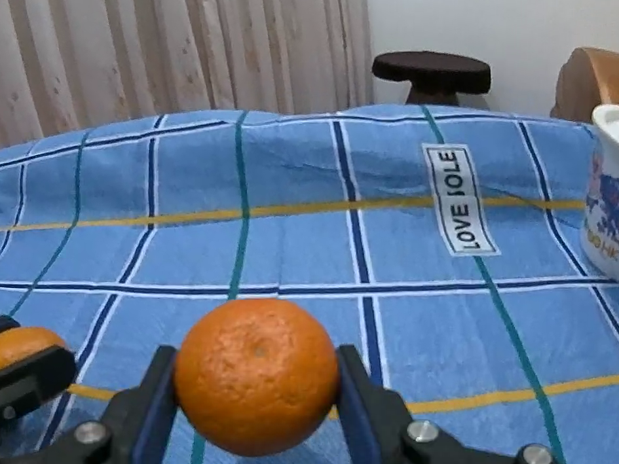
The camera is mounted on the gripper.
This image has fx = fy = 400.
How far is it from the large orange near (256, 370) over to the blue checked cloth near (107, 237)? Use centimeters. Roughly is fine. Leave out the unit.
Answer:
24
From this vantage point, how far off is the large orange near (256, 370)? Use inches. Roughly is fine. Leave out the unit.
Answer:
4
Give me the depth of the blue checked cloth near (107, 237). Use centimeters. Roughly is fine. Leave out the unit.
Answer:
30
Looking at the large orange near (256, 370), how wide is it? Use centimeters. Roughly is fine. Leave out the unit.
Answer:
4
